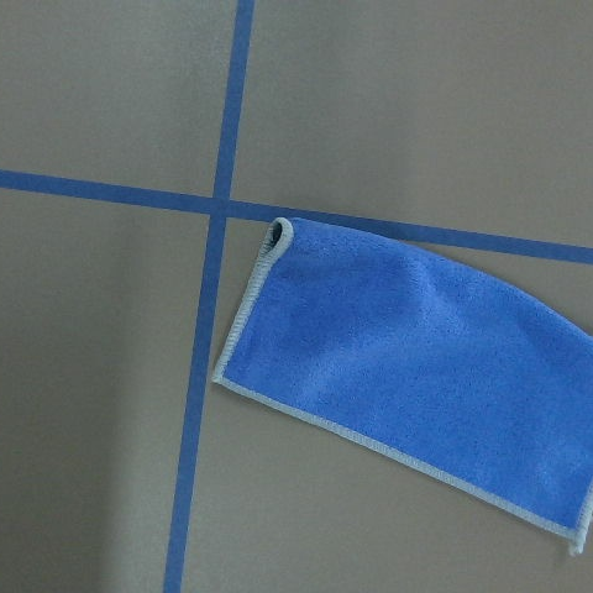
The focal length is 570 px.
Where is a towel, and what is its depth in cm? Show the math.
Location: (389, 345)
Opposite edges: (392, 457), (481, 272)
Size in the image = sqrt((481 - 392)**2 + (457 - 272)**2) = 205 px
True size ~ 12.2 cm
Depth = focal length * true size / size in the image = 570 * 12.2 / 205 = 33.9 cm
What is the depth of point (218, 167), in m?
0.338
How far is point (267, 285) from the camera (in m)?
0.335
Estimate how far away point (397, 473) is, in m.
0.340
